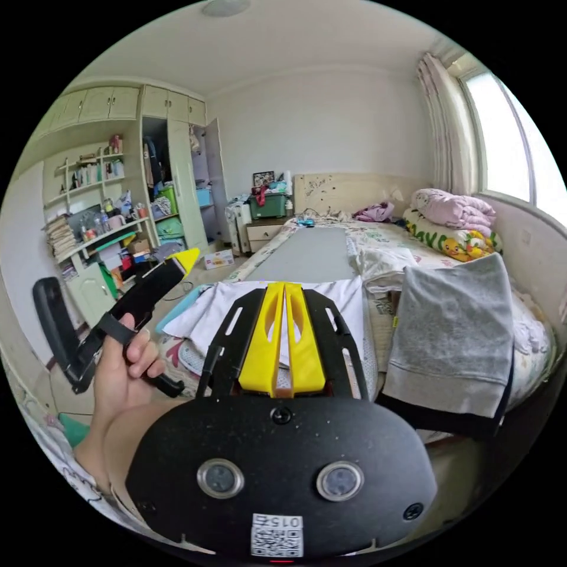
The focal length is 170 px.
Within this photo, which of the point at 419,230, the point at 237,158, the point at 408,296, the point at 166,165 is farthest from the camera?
the point at 237,158

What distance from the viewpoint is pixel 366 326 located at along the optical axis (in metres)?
0.409

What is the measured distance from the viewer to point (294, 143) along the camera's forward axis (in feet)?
5.790

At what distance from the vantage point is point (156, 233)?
1.593m

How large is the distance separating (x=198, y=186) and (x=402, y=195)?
3127 mm

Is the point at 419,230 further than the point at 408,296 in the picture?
Yes

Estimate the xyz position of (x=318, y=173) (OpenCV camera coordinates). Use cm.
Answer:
(44.6, -152.2, 189.4)

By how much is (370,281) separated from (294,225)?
4.332 ft

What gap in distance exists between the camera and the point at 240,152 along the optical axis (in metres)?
1.957

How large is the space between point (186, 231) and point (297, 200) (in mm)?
1629

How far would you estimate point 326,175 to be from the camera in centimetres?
187.4

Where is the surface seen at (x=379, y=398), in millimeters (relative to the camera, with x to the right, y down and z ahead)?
(181, 210, 245)

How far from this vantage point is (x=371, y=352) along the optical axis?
1.115 ft

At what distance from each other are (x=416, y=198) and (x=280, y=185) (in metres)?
1.575

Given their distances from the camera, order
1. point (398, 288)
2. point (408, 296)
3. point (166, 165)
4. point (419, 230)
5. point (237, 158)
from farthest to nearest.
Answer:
point (237, 158) → point (166, 165) → point (419, 230) → point (398, 288) → point (408, 296)

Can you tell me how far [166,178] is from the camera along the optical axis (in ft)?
5.420

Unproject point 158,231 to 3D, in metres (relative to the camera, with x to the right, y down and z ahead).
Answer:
(-1.638, -0.740, 1.727)

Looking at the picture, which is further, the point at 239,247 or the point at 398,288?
the point at 239,247

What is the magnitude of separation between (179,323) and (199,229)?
2.318 meters

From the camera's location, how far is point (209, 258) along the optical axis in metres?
2.045

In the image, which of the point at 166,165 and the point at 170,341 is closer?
the point at 170,341

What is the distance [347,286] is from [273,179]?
2.213m

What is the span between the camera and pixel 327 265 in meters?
0.729
